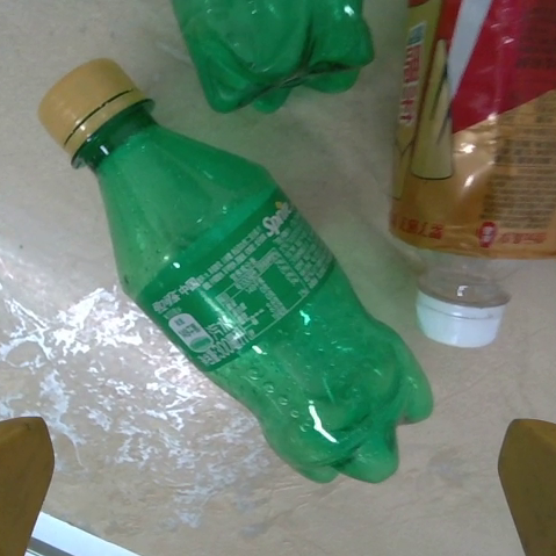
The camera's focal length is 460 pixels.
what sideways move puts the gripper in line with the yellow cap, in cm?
left: 5.0
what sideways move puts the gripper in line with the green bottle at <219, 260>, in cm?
left: 1.5
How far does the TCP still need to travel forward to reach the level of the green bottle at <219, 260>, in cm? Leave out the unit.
4.4
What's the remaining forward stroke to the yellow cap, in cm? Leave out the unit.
6.8
